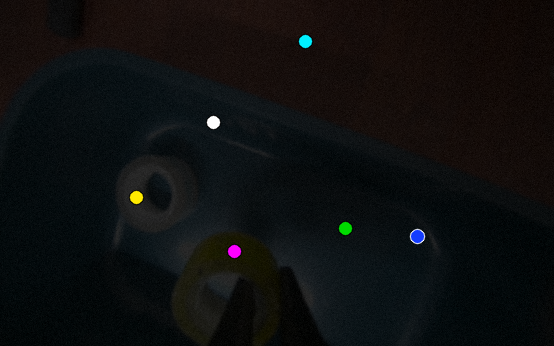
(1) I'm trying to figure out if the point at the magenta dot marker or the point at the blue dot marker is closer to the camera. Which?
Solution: the point at the magenta dot marker
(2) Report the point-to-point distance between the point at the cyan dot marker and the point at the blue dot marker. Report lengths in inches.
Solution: about 5.5 inches
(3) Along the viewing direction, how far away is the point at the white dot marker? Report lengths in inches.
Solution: about 5.0 inches
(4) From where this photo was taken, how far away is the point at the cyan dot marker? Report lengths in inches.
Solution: about 5.1 inches
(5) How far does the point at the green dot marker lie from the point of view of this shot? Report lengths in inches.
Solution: about 5.1 inches
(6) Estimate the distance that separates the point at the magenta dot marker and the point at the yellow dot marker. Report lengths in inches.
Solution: about 3.5 inches
